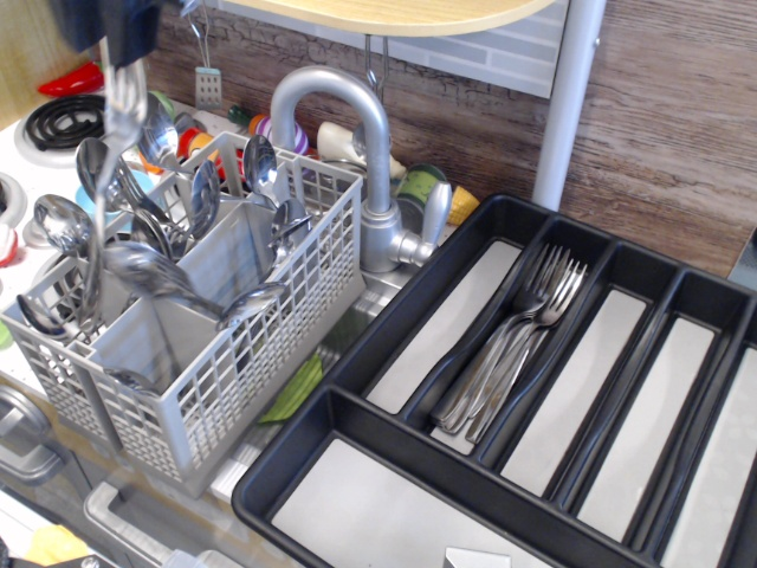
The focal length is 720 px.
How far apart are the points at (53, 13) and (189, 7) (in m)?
0.074
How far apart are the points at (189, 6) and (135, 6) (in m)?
0.026
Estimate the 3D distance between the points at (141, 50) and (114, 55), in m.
0.016
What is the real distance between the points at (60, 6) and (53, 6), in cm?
0.5
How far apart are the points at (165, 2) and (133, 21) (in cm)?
1.8
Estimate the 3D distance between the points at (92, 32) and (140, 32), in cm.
3.1
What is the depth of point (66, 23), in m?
0.347
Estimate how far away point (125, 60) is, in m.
0.348
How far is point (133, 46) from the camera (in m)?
0.344
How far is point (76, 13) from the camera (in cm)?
35.0
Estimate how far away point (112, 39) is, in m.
0.342
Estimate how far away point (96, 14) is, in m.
0.363
